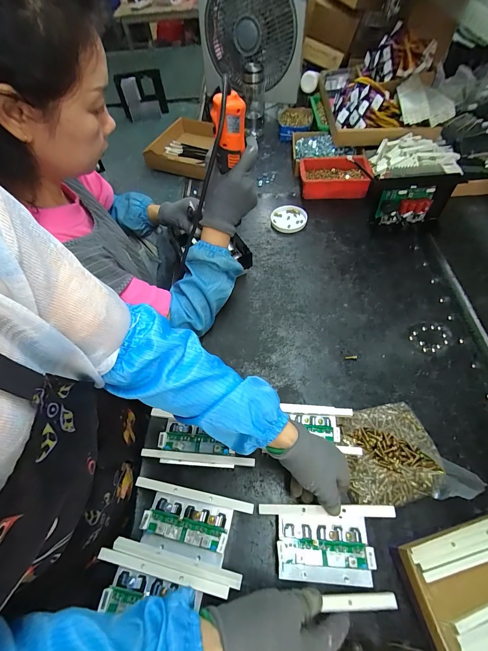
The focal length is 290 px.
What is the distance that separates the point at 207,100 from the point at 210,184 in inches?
37.11

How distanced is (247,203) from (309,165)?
0.527 m

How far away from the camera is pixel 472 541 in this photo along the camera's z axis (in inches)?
15.92

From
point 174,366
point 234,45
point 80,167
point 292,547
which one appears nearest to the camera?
point 174,366

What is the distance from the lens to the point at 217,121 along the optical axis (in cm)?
42.4

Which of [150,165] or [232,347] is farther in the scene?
[150,165]

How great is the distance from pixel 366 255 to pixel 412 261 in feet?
0.352

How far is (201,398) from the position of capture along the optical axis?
339 mm

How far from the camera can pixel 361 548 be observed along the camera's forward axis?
0.384 meters

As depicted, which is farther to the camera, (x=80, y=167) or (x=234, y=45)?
(x=234, y=45)

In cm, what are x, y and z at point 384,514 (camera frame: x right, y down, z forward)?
(18.2, 24.4, 38.1)

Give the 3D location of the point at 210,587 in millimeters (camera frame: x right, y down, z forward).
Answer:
(-42, 333, 373)

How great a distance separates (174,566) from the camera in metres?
0.389

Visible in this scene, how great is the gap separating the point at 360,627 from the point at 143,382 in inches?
16.72

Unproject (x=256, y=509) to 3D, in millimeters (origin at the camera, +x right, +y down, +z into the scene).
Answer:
(19, 292, 467)

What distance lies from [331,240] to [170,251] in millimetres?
452

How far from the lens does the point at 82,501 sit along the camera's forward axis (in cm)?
27.8

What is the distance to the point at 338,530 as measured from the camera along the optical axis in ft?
1.318

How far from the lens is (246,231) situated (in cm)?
80.9

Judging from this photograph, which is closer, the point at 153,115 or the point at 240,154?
the point at 240,154

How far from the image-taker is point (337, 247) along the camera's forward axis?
2.530 feet

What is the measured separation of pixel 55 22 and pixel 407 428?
27.22 inches

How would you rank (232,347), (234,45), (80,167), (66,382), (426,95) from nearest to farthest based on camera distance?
1. (66,382)
2. (80,167)
3. (232,347)
4. (426,95)
5. (234,45)
